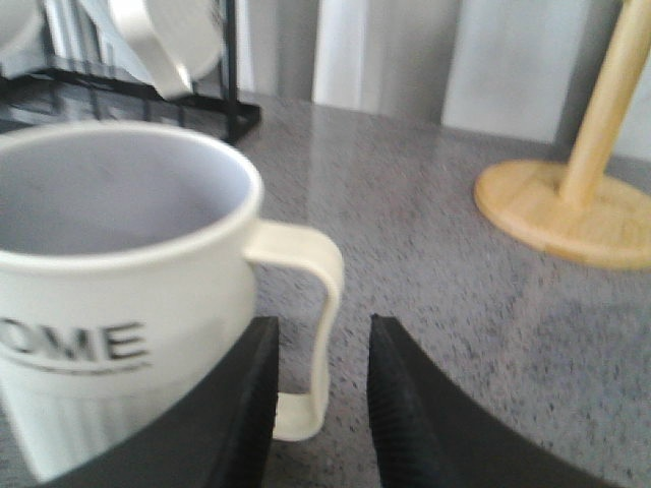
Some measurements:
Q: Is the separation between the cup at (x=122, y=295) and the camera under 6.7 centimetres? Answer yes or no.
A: no
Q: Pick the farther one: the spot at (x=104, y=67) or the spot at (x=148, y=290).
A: The spot at (x=104, y=67).
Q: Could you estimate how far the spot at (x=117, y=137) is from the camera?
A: About 16.1 centimetres.
